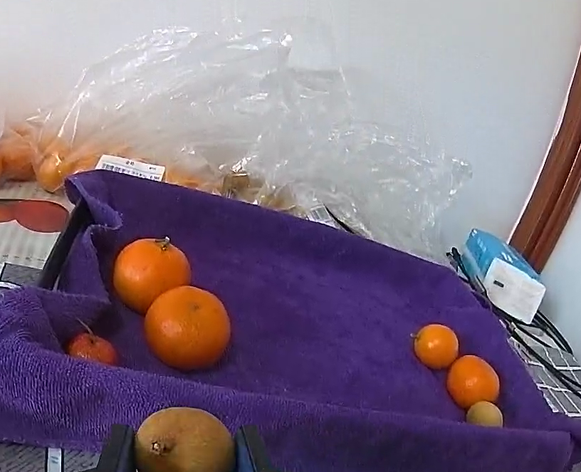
Question: how far away is the point at (x=361, y=221) from the point at (x=252, y=322)
Answer in cm.
Answer: about 19.6 cm

Question: i need the depth for the point at (x=361, y=221)
Answer in cm.
Answer: about 41.6 cm

Question: Depth of the point at (x=252, y=322) from the viewer? Answer in cm.
Answer: about 25.5 cm

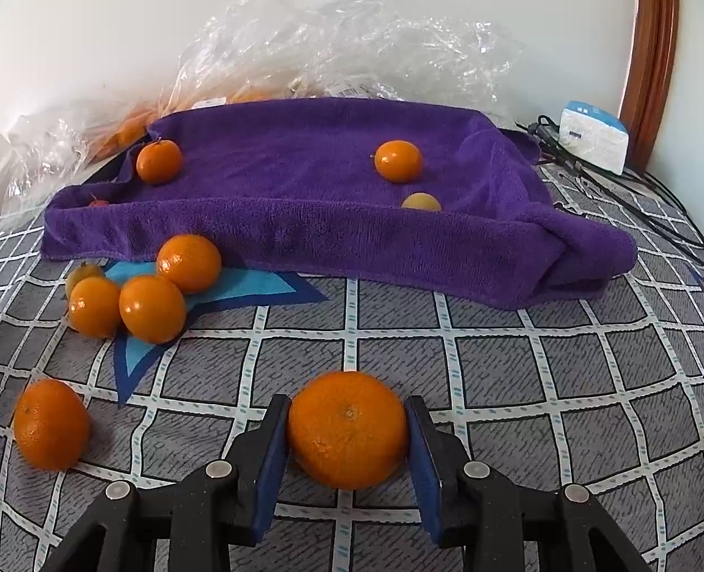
Question: how far away is the point at (x=610, y=166) from the point at (x=176, y=223)
Answer in cm.
Answer: about 43.7 cm

Question: i need the depth for the point at (x=539, y=523)
Answer in cm.
Answer: about 5.4 cm

Question: Depth of the point at (x=176, y=223) from the viewer? Answer in cm.
Answer: about 17.0 cm

